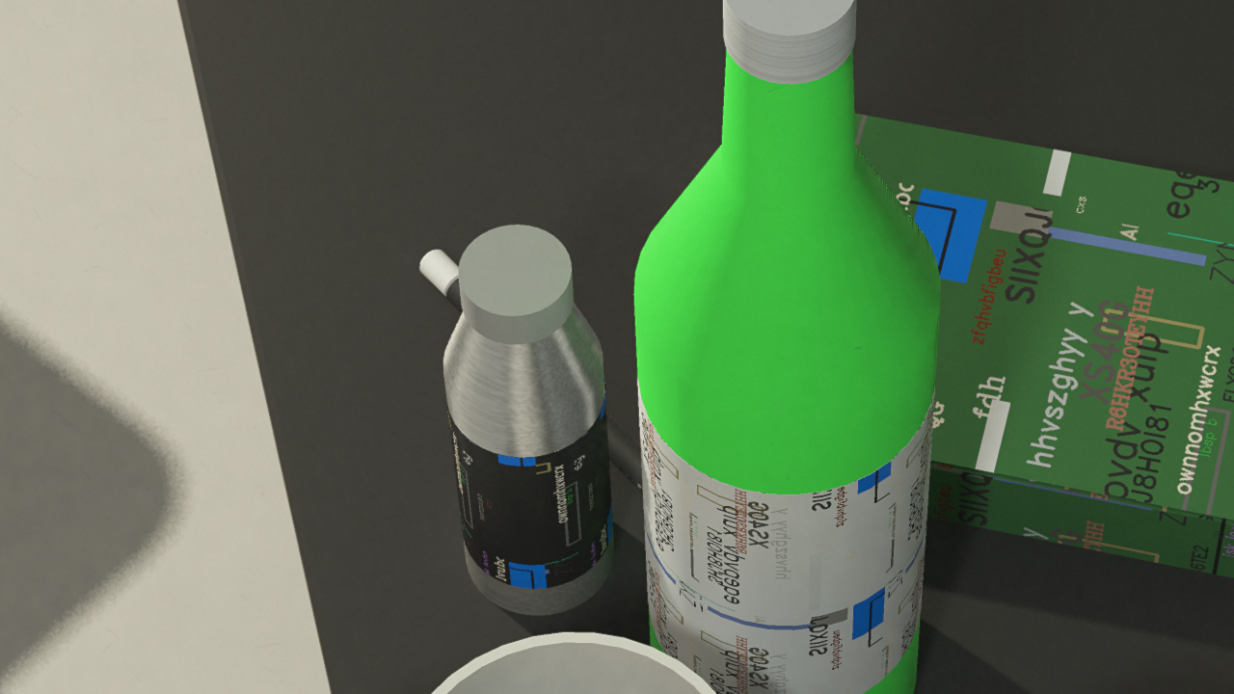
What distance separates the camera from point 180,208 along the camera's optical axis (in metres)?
2.321

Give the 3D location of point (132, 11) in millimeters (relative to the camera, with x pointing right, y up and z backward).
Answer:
(-305, 211, -2412)

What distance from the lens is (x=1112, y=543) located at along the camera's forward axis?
1.116m

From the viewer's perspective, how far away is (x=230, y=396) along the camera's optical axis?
2240 mm

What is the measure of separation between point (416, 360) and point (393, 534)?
0.207 feet

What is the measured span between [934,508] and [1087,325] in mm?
71

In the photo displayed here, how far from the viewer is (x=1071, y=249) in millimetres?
1149

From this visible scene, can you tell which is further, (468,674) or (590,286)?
(590,286)

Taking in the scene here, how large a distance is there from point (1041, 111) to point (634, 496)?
0.193m

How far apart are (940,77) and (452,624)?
9.89 inches

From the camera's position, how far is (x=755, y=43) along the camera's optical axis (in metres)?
0.853

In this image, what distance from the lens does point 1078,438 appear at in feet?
3.641

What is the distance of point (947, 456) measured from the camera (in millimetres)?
1108

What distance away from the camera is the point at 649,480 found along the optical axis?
39.32 inches

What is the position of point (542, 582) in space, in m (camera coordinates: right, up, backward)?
(-0.021, -0.068, -1.100)

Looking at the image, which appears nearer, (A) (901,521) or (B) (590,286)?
(A) (901,521)

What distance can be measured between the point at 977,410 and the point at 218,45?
0.290m

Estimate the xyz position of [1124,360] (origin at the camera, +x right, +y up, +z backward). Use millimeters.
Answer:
(149, -4, -1125)

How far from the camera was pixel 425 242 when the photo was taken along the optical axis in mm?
1194

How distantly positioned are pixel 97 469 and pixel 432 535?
3.638ft

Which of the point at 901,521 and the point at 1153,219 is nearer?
the point at 901,521
